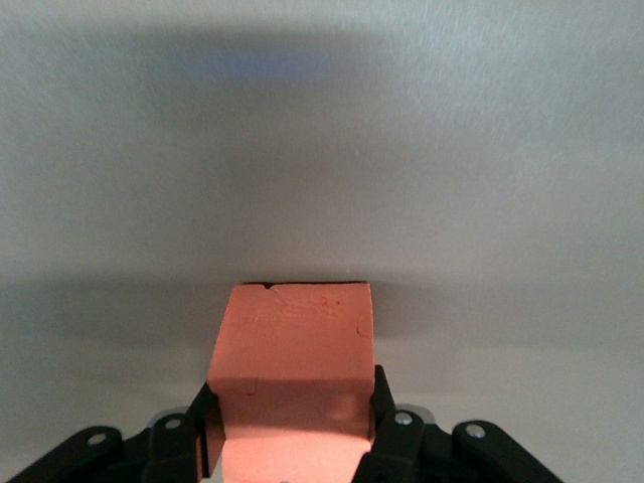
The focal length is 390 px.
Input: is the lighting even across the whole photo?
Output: no, there are soft shadows and the bottom is lit more brightly in places.
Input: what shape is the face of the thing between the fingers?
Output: roughly rectangular
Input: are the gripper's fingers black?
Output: yes, the gripper's fingers are black.
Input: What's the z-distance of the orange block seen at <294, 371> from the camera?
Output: Roughly 133 millimetres
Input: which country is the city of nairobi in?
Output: nairobi is in kenya.
